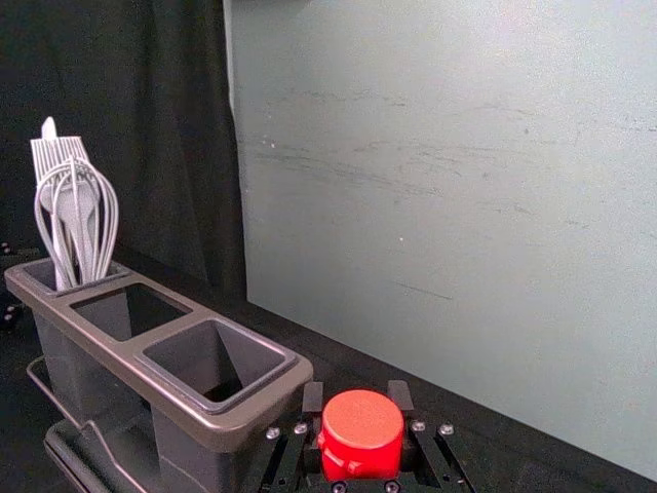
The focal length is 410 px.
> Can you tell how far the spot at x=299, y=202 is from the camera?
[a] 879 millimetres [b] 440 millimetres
a
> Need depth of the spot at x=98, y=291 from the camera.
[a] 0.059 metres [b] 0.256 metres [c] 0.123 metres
b
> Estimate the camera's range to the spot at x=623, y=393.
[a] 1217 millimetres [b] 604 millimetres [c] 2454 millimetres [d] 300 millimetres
b
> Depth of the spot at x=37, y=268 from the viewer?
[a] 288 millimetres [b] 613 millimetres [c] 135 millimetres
a
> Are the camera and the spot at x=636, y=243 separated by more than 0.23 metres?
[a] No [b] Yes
b
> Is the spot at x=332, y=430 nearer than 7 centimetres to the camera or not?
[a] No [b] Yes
a
